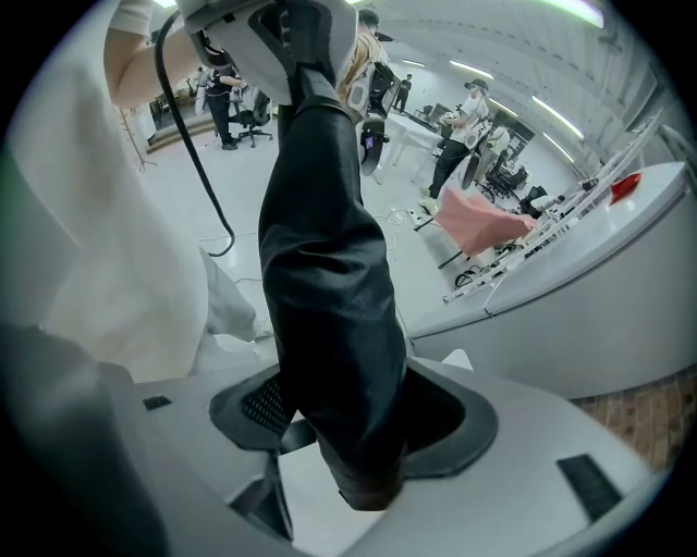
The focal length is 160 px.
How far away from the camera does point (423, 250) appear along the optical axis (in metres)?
1.599

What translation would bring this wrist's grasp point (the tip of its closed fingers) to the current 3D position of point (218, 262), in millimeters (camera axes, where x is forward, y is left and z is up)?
(954, 1014, 157)

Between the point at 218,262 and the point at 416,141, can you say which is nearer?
the point at 218,262

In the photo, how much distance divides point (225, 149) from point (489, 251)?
4.228 metres

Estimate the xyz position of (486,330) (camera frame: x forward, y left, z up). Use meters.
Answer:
(0.588, -0.599, -0.240)

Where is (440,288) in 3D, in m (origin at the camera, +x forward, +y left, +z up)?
(1.435, -0.842, -0.120)

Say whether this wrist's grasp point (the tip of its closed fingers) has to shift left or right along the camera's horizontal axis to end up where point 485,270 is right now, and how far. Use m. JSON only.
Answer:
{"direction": "right", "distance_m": 1.247}

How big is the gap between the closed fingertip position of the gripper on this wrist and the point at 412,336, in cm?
116.1

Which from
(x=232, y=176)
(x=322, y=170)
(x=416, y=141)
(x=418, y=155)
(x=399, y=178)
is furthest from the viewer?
(x=418, y=155)

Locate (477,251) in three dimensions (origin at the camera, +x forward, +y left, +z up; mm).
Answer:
(1274, -1152, 222)

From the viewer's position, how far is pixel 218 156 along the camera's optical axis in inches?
64.90

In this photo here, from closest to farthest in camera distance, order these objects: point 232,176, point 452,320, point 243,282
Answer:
1. point 452,320
2. point 243,282
3. point 232,176

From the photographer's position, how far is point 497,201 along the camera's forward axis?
2936 millimetres

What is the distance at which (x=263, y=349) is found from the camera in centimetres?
89.4

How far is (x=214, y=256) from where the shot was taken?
106.0 cm

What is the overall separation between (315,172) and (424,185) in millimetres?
2887

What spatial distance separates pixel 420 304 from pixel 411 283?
0.197 meters

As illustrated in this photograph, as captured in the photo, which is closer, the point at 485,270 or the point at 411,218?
the point at 485,270

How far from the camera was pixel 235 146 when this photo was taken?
1.770m

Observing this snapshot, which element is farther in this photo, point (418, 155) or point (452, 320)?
point (418, 155)

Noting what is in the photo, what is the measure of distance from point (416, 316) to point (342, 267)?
4.371 feet

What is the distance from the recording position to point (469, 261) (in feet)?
5.689

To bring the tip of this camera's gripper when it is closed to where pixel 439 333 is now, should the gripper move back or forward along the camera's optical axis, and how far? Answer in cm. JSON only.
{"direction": "forward", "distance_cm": 75.2}

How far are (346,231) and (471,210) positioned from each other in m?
1.493

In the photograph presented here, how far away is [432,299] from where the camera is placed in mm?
1359

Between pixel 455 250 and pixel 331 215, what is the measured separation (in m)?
2.105

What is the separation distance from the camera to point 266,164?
5.637ft
